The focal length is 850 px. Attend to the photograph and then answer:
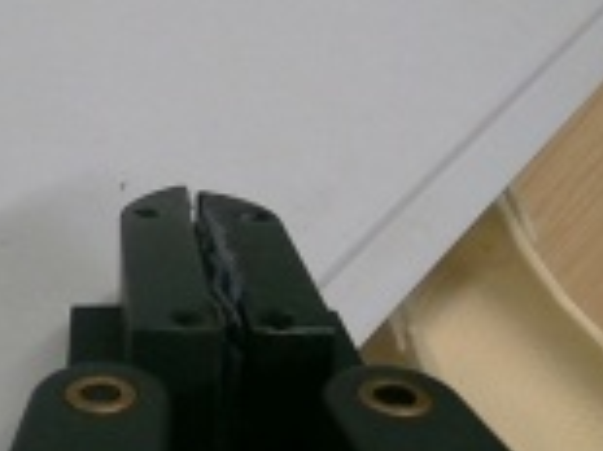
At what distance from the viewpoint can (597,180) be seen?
466mm

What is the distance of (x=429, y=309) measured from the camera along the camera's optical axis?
36.9 centimetres

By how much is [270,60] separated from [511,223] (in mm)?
289

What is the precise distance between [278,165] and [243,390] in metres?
0.059

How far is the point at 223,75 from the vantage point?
0.451ft

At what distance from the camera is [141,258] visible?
0.088 m

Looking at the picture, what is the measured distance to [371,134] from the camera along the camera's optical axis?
146mm

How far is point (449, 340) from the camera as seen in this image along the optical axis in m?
0.365

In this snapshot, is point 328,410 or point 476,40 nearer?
point 328,410

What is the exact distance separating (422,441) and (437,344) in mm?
296

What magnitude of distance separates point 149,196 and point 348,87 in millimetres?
57

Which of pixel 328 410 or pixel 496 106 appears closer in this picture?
pixel 328 410

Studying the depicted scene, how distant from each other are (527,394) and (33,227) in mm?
303

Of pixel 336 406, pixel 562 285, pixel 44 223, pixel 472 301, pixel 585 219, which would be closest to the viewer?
pixel 336 406

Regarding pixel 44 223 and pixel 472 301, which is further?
pixel 472 301

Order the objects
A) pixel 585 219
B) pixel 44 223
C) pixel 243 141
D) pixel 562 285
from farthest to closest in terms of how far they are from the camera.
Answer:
pixel 585 219, pixel 562 285, pixel 243 141, pixel 44 223

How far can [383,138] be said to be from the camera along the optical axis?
0.146 meters

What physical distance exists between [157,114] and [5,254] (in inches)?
1.52

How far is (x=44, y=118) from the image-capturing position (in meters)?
0.117

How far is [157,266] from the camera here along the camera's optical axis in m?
0.086

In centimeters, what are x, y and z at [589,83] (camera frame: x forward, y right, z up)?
(17.8, 5.3, 2.7)

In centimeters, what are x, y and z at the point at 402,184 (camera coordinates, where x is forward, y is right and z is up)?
(14.3, 1.5, 0.6)

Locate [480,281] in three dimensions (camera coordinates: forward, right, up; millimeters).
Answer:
(390, 74, -25)
